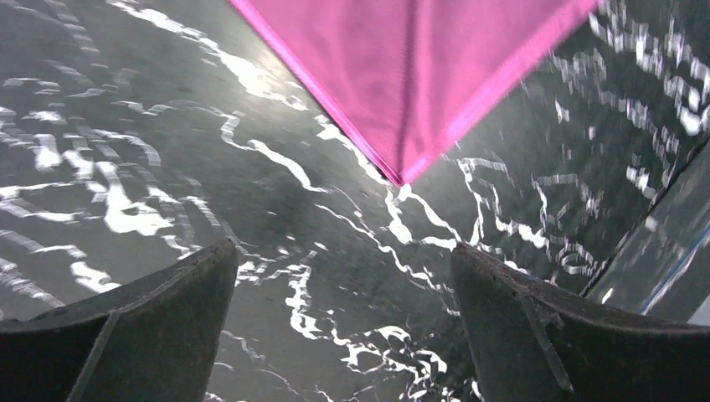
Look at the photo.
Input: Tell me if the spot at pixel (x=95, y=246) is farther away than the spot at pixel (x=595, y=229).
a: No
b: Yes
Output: a
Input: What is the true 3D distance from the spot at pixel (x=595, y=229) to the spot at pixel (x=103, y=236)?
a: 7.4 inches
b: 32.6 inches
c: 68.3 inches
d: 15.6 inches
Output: d
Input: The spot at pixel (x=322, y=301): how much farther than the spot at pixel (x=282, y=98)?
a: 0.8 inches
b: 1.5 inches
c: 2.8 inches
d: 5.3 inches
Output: b
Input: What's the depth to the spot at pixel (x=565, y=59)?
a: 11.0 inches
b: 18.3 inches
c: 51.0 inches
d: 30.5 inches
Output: a
